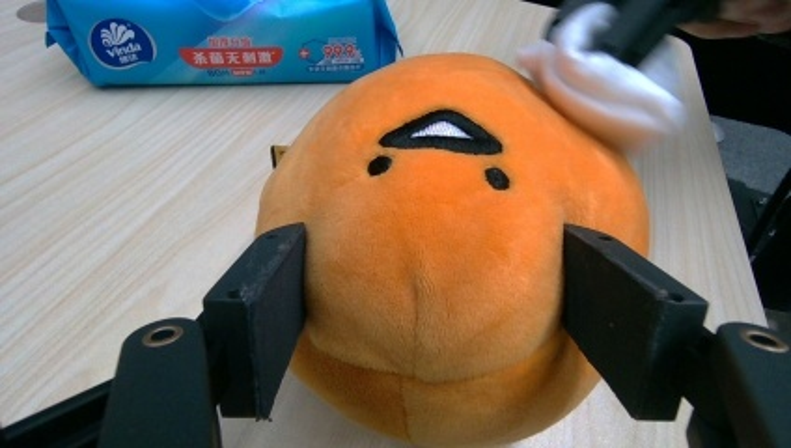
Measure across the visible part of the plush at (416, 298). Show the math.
Real span ≈ 9.5 cm
Endpoints: (334, 404), (560, 114)
Apparent span = √((560 − 334)² + (404 − 114)²) = 368 px
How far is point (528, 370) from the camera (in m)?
0.08
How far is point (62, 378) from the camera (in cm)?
14.6
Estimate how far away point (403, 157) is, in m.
0.09
